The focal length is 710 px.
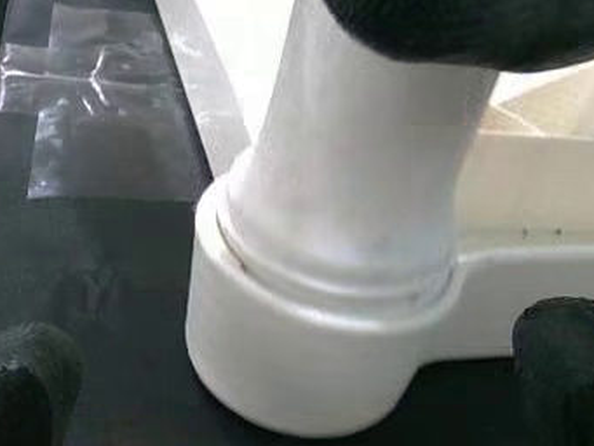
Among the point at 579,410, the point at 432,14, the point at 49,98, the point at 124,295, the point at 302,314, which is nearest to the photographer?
the point at 432,14

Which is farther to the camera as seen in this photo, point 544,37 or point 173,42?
point 173,42

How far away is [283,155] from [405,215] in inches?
0.90

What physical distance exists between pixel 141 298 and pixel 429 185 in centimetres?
8.0

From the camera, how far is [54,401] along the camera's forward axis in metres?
0.085

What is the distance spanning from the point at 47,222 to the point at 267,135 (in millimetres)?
85

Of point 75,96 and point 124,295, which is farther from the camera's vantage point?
point 75,96

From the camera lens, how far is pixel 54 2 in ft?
0.987

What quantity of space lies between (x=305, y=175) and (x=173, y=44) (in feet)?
0.597

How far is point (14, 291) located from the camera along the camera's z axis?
0.520ft

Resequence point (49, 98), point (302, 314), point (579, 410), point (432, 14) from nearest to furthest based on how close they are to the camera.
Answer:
point (432, 14), point (579, 410), point (302, 314), point (49, 98)

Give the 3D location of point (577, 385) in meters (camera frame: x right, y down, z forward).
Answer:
(0.032, 0.019, 0.082)

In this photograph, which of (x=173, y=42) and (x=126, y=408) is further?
(x=173, y=42)

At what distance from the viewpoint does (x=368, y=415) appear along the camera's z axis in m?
0.144

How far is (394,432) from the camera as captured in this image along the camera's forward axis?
152 millimetres

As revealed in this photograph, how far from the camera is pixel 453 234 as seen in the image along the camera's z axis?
0.134 m

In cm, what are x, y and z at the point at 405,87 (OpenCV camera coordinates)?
(1.5, -1.9, 10.3)

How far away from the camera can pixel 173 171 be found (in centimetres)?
21.4

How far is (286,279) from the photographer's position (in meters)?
0.123

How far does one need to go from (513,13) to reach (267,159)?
6.8 cm

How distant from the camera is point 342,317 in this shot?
124 millimetres

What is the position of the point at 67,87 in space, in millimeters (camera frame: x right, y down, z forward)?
(-80, -47, 243)

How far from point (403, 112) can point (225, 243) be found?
0.043m
